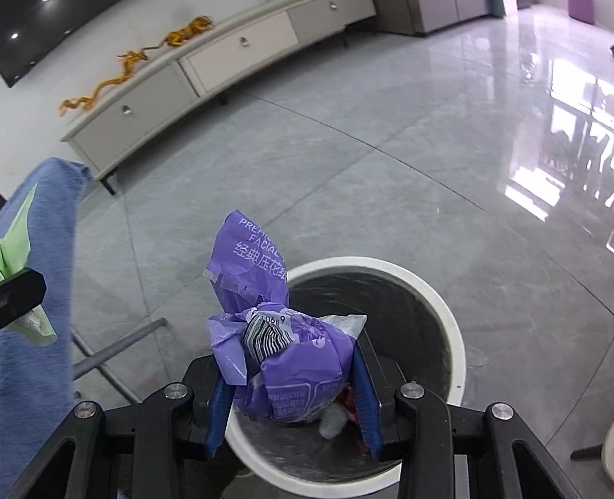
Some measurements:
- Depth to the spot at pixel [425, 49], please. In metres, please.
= 1.265
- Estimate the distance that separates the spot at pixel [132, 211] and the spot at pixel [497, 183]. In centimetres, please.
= 125.8
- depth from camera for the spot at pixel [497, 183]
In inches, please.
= 25.7
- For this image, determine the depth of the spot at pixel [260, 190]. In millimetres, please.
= 904
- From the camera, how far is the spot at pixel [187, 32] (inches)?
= 45.5
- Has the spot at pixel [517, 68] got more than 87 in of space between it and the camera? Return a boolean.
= false
